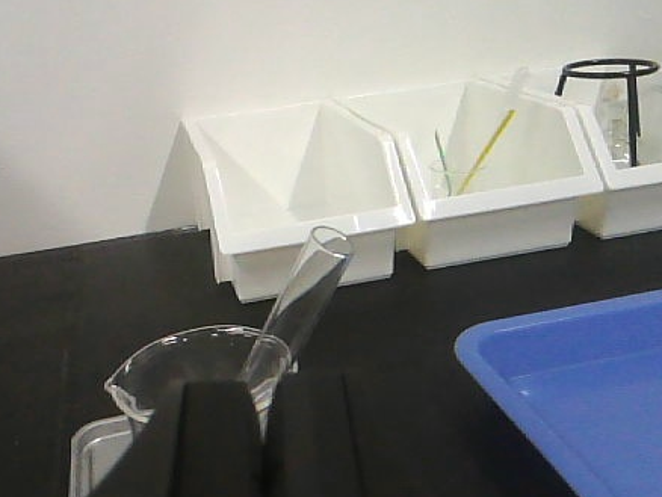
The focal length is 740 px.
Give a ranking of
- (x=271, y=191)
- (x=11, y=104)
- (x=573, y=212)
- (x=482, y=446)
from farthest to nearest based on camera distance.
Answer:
(x=271, y=191) → (x=11, y=104) → (x=573, y=212) → (x=482, y=446)

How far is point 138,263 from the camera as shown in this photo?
68.3 cm

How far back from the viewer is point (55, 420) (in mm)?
459

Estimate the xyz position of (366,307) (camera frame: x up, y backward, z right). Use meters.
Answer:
(-0.045, -0.579, 0.027)

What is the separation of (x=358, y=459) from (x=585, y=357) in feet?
1.381

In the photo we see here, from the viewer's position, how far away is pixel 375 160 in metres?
0.617

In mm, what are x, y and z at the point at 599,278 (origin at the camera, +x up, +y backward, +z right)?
(-23, -603, 206)

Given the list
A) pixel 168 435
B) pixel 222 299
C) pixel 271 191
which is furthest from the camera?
pixel 271 191

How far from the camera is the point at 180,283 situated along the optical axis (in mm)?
637

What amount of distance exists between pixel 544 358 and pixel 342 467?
0.408 metres

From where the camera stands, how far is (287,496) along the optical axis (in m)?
0.084

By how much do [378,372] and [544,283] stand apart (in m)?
0.179

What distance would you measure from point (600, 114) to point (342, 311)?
0.325m

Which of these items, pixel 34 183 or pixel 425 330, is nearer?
pixel 425 330

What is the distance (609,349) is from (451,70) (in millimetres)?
410

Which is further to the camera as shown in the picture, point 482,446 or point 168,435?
point 482,446

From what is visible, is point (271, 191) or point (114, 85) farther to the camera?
point (271, 191)

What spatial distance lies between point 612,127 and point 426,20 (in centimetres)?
21.1

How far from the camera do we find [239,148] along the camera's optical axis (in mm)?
755

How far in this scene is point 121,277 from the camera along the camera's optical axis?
0.659 m

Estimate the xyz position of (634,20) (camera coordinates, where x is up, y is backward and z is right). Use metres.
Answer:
(0.247, -0.848, 0.326)

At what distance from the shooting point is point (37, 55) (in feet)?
2.226

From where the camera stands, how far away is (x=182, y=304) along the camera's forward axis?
599mm
